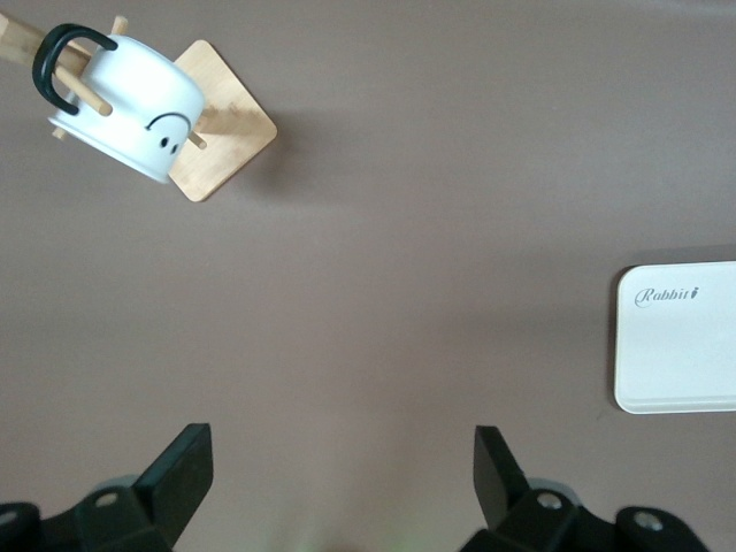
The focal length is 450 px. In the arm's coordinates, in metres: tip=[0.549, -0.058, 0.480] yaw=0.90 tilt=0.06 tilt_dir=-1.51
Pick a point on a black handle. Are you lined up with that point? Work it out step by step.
Black handle: pixel (60, 35)
Spot straight below the gripper: (380, 280)
Gap right in the picture ≈ -0.207 m
Gap up in the picture ≈ 0.216 m
Picture right, in the arm's axes = (cos(yaw), sin(yaw)) = (cos(0.90), sin(0.90)) = (0.622, 0.783)
Picture up, in the arm's axes = (-sin(yaw), cos(yaw)) = (-0.783, 0.622)
Move = gap right × picture right + gap up × picture up = -0.207 × (0.622, 0.783) + 0.216 × (-0.783, 0.622) = (-0.298, -0.028) m
New position = tip + move = (0.549, -0.058) + (-0.298, -0.028) = (0.251, -0.086) m
Distance to move = √((-0.298)² + (-0.028)²) = 0.299 m
Lined up (within 0.02 m)? 0.299 ≥ 0.02, so no
